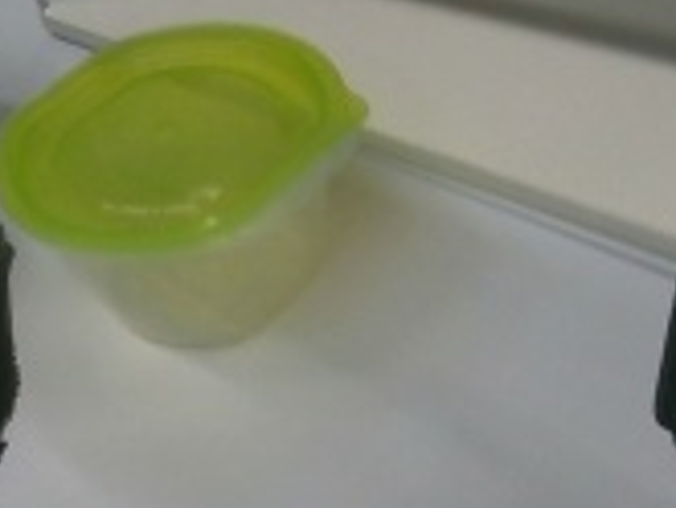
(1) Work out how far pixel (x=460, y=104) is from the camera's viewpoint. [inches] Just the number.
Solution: 12.7
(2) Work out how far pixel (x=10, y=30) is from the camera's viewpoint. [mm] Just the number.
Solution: 442
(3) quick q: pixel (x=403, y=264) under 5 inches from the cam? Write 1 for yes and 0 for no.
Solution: 0
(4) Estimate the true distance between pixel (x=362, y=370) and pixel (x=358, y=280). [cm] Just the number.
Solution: 3.6
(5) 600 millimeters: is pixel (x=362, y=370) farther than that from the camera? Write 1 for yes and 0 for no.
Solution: 0
